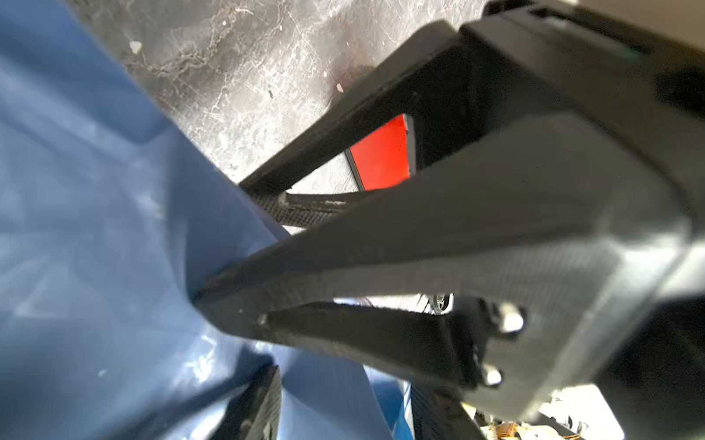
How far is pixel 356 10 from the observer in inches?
7.26

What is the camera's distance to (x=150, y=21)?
10.5 centimetres

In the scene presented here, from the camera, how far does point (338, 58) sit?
18.2cm

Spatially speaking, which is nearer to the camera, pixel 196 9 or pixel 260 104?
pixel 196 9

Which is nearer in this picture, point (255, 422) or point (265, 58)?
point (255, 422)

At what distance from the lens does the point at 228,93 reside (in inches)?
5.24

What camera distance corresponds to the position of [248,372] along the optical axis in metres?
0.093

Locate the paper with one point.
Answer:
(62, 238)

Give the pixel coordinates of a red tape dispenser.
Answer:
[381, 157]

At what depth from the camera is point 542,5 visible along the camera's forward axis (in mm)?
71

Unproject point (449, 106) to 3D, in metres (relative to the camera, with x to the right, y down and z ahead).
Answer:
(0.027, -0.029, 0.082)

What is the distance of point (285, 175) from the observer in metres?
0.082

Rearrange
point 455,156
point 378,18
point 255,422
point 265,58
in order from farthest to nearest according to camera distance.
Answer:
point 378,18 > point 265,58 > point 255,422 > point 455,156

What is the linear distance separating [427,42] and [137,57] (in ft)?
0.336

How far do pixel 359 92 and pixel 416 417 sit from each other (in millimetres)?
90

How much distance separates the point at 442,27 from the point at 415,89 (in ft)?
0.051

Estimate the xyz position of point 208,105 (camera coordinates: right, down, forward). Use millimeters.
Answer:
(-63, -47, 127)

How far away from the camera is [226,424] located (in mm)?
68
